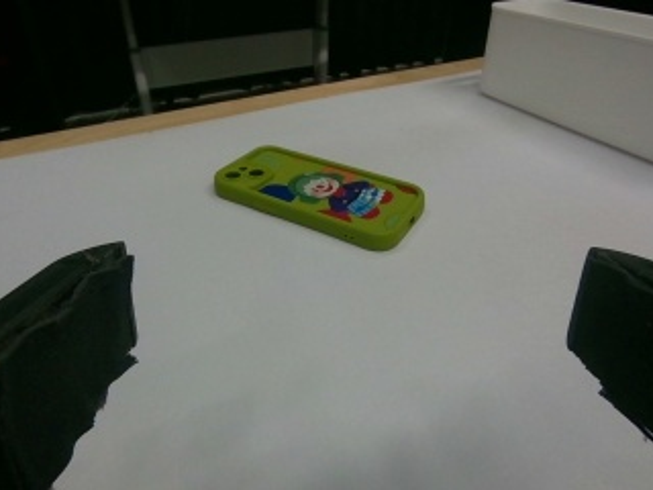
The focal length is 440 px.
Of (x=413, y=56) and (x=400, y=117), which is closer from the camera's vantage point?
(x=400, y=117)

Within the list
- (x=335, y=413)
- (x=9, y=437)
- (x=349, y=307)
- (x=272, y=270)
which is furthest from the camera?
(x=272, y=270)

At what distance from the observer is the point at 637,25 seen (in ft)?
1.460

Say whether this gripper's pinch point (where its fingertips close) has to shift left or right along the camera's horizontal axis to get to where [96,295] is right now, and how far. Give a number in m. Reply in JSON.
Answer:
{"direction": "left", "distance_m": 0.044}

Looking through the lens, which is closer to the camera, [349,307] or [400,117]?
[349,307]

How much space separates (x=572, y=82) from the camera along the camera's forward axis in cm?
42.5

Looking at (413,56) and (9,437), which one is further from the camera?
(413,56)

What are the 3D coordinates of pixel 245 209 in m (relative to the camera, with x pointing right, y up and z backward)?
(-0.059, 0.026, -0.324)

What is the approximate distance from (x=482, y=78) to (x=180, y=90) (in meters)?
1.627

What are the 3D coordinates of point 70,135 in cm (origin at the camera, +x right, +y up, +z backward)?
(-27.7, 11.8, -46.7)

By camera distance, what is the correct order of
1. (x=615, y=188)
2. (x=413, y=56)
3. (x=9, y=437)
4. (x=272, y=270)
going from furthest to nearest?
(x=413, y=56) → (x=615, y=188) → (x=272, y=270) → (x=9, y=437)

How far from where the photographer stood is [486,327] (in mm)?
241

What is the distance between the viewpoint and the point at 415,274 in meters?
0.273

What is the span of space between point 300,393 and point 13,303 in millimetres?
158

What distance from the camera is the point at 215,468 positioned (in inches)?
6.88

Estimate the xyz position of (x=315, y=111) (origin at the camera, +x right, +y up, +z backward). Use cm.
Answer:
(-1.3, 14.5, -48.1)

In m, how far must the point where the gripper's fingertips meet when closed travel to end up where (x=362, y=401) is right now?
0.110

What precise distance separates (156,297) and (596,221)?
304mm

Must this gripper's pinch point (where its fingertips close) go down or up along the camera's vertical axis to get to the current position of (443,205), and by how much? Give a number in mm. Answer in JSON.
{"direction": "up", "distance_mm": 37}

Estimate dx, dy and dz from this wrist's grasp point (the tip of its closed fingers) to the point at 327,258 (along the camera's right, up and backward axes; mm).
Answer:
(-5, -1, -168)

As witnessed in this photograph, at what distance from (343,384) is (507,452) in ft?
0.242

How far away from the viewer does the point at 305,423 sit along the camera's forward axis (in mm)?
193

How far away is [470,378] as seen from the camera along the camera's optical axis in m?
0.215

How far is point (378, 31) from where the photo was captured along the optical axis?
238.9 centimetres

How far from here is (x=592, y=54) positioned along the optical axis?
40.2cm

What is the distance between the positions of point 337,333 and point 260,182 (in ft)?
0.483
